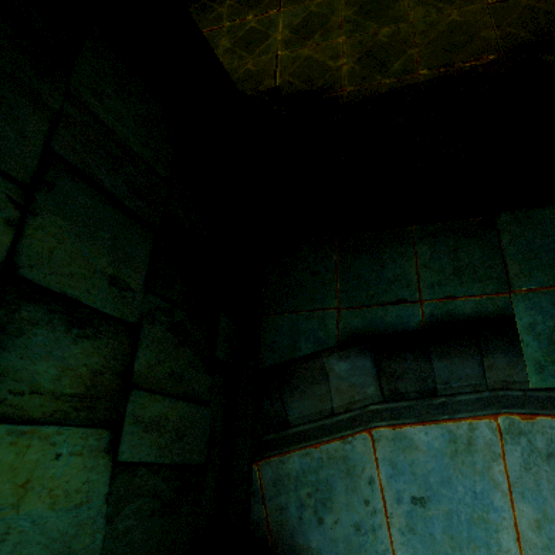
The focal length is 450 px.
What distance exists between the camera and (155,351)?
3.38 m

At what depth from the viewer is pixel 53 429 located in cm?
257

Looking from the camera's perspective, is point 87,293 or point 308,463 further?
point 308,463

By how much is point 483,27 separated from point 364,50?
68.6 inches

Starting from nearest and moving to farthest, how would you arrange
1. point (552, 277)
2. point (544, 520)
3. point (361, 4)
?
point (544, 520)
point (552, 277)
point (361, 4)

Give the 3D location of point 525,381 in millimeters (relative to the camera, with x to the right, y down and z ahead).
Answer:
(2024, 827, 3668)

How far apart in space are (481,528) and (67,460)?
2871mm

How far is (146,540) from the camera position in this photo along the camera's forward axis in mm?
3200

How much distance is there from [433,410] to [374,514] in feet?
3.00

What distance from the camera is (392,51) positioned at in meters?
6.29

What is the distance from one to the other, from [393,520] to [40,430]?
8.73ft

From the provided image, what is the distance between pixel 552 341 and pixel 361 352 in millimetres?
1614

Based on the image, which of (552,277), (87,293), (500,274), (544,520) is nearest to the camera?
(87,293)

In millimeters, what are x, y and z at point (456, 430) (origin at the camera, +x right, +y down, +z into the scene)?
(1457, 1215, 3757)

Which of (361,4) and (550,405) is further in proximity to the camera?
(361,4)

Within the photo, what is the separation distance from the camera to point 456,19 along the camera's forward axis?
6025mm

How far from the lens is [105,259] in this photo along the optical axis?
9.74ft

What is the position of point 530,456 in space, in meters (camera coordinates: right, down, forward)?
(1.93, 1.34, 3.51)

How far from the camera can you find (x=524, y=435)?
11.7 ft

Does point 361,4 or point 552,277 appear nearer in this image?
point 552,277

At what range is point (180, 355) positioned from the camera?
368 centimetres

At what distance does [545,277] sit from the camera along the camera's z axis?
3.79m

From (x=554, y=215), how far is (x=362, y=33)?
4430 mm
